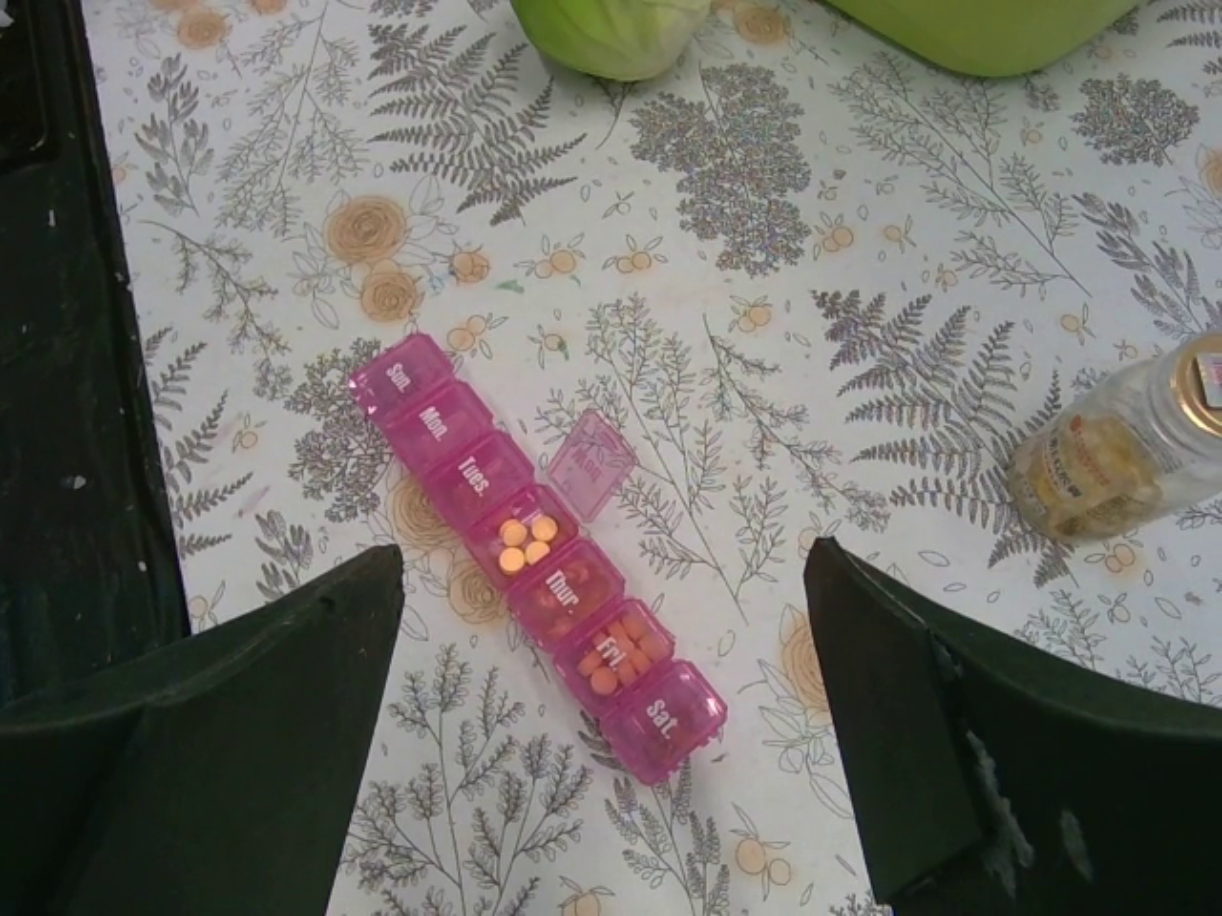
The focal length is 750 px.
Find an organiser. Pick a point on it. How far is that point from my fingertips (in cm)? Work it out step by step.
Where the fingertips would meet: pixel (604, 563), depth ≈ 14.9 cm
Organiser: pixel (655, 707), depth ≈ 26.0 cm
Forward = object depth − fingertip depth = 26.0 − 14.9 = 11.1 cm
Right of the fingertips ≈ 1.7 cm
Down from the fingertips ≈ 6.5 cm
Total distance = √(forward² + right² + down²) = √(11.1² + 1.7² + 6.5²) = 13.0 cm
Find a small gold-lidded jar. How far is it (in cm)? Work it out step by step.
Location: (1131, 453)
Opposite edges: (1102, 382), (1160, 516)
Apparent size = √((1160 − 1102)² + (516 − 382)²) = 146 px
Physical size ≈ 5.0 cm
Depth = focal length × physical size ÷ apparent size = 750 × 5.0 ÷ 146 = 25.7 cm
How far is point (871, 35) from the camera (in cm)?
39.6
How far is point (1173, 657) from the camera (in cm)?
28.2
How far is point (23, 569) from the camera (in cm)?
30.8
